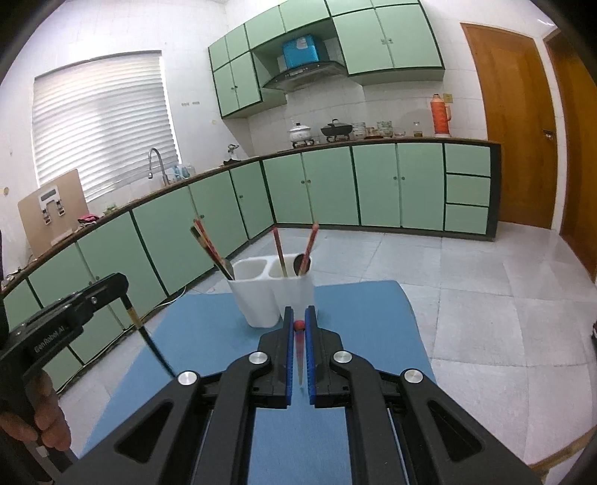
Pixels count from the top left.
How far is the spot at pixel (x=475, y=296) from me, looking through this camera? 97.3 centimetres
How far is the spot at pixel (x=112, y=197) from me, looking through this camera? 139.9 centimetres
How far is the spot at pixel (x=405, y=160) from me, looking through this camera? 147.5 centimetres
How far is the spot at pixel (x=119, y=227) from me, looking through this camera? 111.7 centimetres
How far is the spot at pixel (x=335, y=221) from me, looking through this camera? 208.5 centimetres
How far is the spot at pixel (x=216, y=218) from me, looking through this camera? 177.7 centimetres
